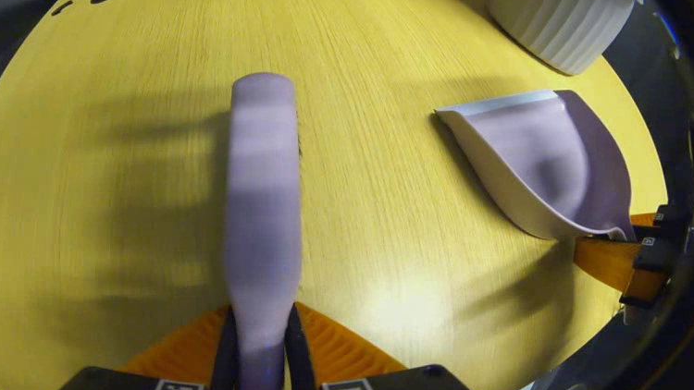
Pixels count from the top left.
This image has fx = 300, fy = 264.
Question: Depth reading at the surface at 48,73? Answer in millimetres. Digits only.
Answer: 174

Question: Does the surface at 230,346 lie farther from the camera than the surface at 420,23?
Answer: Nope

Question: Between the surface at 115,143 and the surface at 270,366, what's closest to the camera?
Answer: surface at 270,366

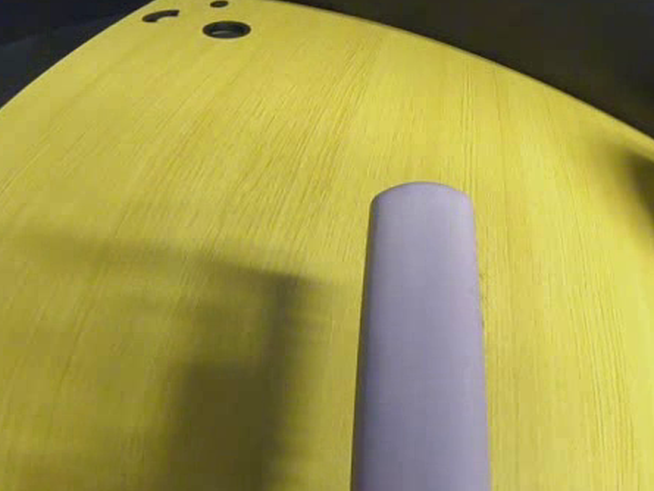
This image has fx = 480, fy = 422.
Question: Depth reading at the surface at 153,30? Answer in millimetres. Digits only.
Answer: 466

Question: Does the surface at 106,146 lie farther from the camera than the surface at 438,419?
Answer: Yep

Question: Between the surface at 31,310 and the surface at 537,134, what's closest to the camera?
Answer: surface at 31,310

